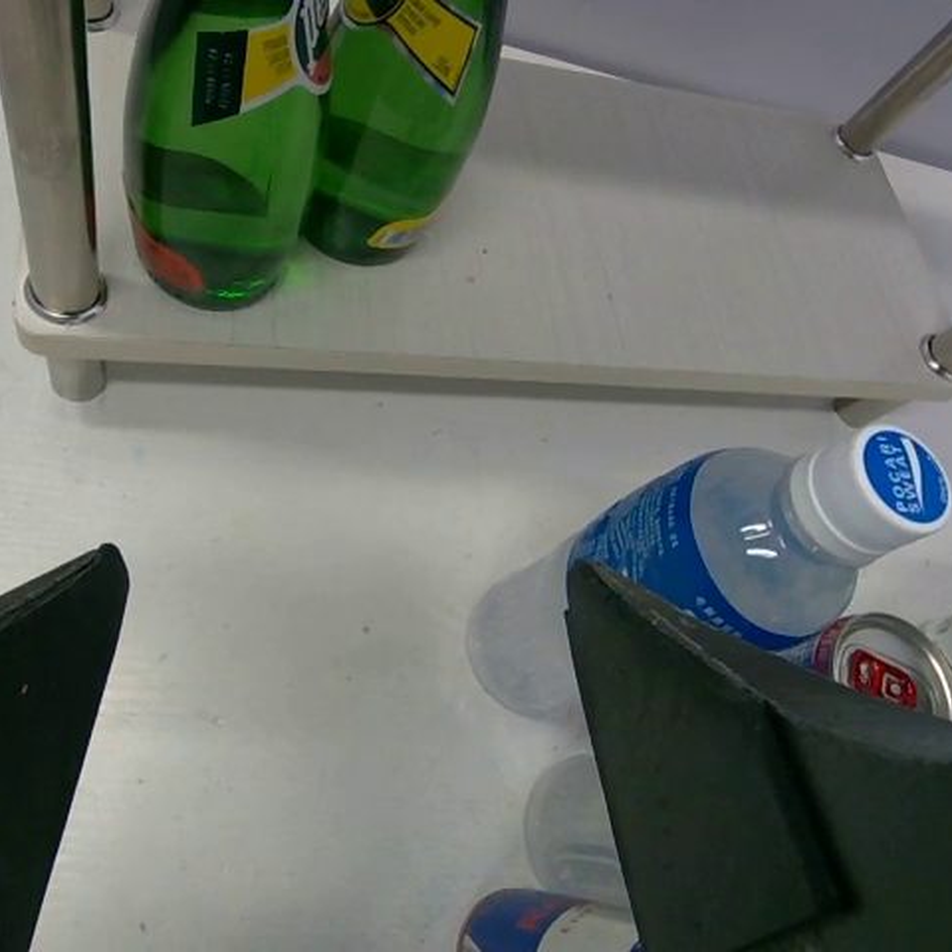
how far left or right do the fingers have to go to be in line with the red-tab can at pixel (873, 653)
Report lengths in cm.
17.2 cm to the right.
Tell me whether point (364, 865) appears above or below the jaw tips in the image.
Below.
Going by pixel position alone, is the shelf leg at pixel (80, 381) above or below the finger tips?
Above.
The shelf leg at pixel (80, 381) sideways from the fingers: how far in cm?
12.6 cm to the left.
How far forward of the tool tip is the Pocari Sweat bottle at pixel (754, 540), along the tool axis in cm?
4.1 cm.
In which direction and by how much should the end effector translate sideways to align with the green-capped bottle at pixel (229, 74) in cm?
3.7 cm to the left.
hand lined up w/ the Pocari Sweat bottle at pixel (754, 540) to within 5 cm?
No.
